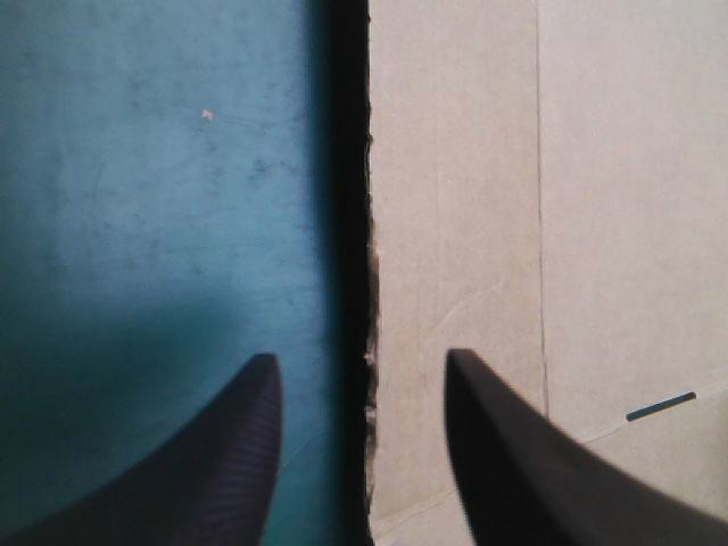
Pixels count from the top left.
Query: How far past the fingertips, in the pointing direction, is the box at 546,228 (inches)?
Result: 5.6in
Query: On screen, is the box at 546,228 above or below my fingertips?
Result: above
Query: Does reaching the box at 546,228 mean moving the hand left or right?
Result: right
